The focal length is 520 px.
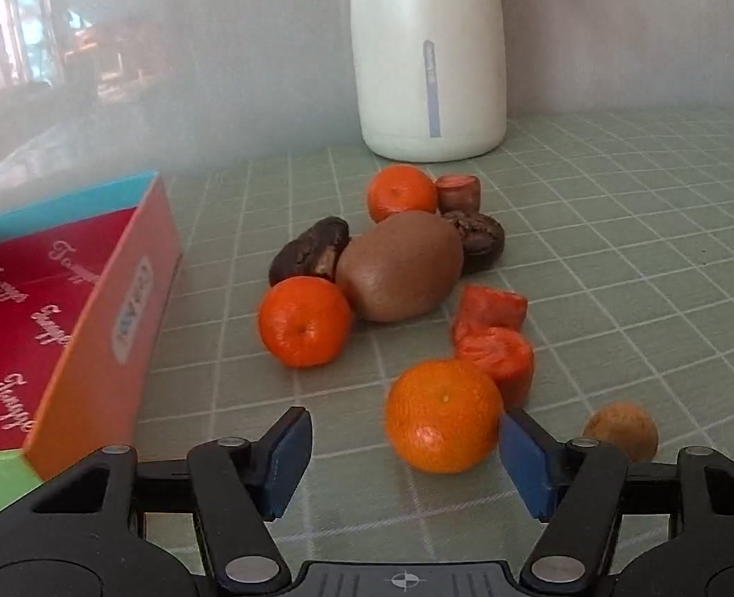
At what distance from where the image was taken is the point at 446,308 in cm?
24.3

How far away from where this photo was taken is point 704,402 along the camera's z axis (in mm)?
169

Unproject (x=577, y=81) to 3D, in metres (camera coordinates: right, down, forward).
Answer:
(0.224, -0.235, 0.496)

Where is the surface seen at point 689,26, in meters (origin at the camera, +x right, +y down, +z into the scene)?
(0.370, -0.320, 0.463)

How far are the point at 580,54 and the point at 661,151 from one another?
171 mm

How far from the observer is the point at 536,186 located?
34.3cm

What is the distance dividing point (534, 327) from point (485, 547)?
0.110m

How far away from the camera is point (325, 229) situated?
0.255m

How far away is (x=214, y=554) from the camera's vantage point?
0.214ft

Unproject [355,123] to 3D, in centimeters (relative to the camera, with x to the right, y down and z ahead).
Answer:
(-1.3, -17.5, 50.3)

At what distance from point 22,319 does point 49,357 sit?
62 millimetres

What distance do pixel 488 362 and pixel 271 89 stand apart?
399 mm

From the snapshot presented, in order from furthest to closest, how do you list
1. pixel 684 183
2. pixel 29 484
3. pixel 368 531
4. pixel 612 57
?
pixel 612 57, pixel 684 183, pixel 368 531, pixel 29 484

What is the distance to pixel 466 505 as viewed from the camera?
0.155 meters

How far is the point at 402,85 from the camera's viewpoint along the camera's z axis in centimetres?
36.7

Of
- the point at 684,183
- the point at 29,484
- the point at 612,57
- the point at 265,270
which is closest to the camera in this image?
the point at 29,484

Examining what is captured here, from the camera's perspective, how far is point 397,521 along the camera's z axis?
15.4cm

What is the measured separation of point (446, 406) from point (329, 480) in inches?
2.01

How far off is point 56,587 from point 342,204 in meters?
0.324

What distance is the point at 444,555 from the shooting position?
141 mm

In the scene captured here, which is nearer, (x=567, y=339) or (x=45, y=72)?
(x=567, y=339)

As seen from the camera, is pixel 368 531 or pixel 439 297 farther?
pixel 439 297

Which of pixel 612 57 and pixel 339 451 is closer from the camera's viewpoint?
pixel 339 451
